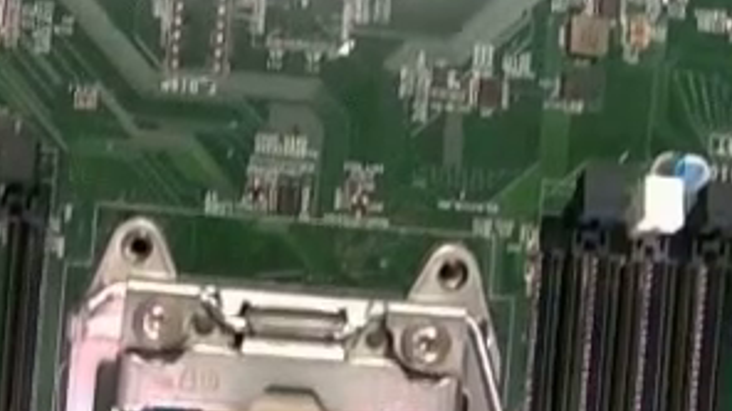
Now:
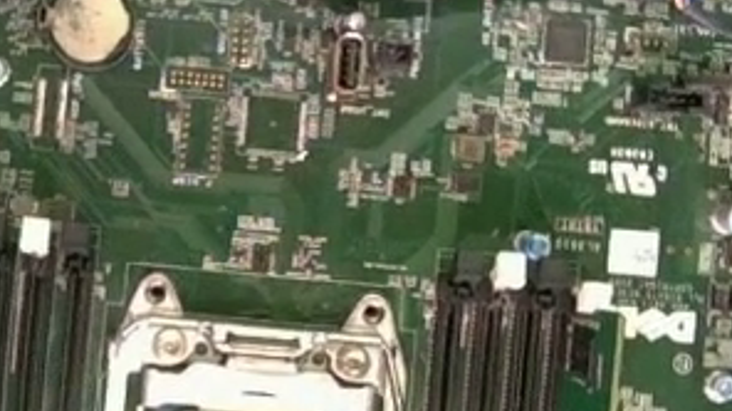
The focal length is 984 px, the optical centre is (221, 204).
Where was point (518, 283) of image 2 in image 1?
[672, 223]
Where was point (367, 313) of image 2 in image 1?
[443, 273]
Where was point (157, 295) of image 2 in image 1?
[139, 251]
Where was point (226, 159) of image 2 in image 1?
[237, 54]
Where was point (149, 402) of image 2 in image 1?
[129, 404]
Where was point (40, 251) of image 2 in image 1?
out of view
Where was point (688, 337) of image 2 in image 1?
out of view
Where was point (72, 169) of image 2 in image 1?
[17, 70]
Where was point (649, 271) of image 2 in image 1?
out of view
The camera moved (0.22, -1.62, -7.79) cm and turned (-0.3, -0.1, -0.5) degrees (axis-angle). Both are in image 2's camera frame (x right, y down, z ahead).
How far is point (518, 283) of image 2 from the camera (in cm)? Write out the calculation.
In image 1: (672, 223)
Lens distortion: small
Without the rotation = (672, 223) rotated by (0.3, 0.1, 0.5) degrees = (674, 222)
Parallax in x = 674 - 518 = 156 px
Pixels from centre = 674 - 221 = 453 px
Depth = (focal length * move right - pixels from centre * move ahead) / parallax = (984 * 0.22 - 453 * (-7.79)) / 156 = (216.48 - (-3528.87)) / 156 = 3745.35 / 156 = 24.0 cm
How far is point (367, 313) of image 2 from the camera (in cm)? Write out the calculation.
In image 1: (443, 273)
Lens distortion: small
Without the rotation = (443, 273) rotated by (0.3, 0.1, 0.5) degrees = (444, 270)
Parallax in x = 444 - 367 = 77 px
Pixels from centre = 444 - 221 = 223 px
Depth = (focal length * move right - pixels from centre * move ahead) / parallax = (984 * 0.22 - 223 * (-7.79)) / 77 = (216.48 - (-1737.17)) / 77 = 1953.65 / 77 = 25.4 cm
